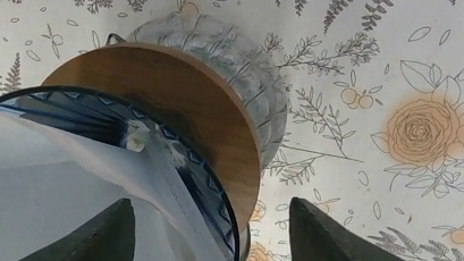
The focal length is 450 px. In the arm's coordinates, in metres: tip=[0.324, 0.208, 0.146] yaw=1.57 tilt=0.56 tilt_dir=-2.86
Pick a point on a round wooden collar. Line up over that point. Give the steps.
Round wooden collar: pixel (158, 77)
Going straight down, the gripper lands at: (222, 180)
Error right in the picture ≈ -0.023 m
Error up in the picture ≈ 0.040 m
Picture right, in the arm's axes = (cos(yaw), sin(yaw)) = (cos(1.57), sin(1.57)) = (0.001, 1.000)
Picture up, in the arm's axes = (-sin(yaw), cos(yaw)) = (-1.000, 0.001)
Move = error right × picture right + error up × picture up = -0.023 × (0.001, 1.000) + 0.040 × (-1.000, 0.001) = (-0.040, -0.023) m
New position = tip + move = (0.324, 0.208) + (-0.040, -0.023) = (0.284, 0.185) m
Length of the move = √((-0.040)² + (-0.023)²) = 0.046 m
Lined up before the move (within 0.02 m)? 0.046 ≥ 0.02, so no
